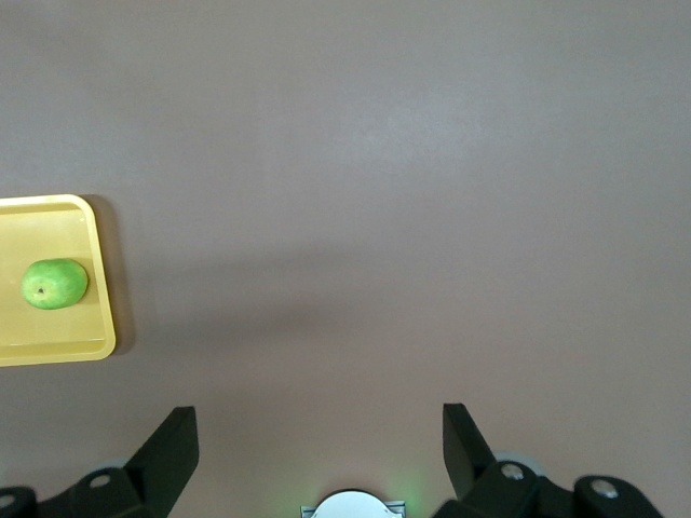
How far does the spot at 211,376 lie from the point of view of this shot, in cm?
The range from the camera to the spot at 211,376 is 70.1 cm.
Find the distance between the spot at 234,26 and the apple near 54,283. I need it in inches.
The direct distance between the spot at 234,26 and the apple near 54,283 works out to 17.9 in.
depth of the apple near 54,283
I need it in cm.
In camera coordinates, the apple near 54,283 has a depth of 60.1 cm.
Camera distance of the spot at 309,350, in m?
From where the picture was taken, the spot at 309,350 is about 0.691 m away.
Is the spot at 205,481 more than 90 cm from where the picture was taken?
No
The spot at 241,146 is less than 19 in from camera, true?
No
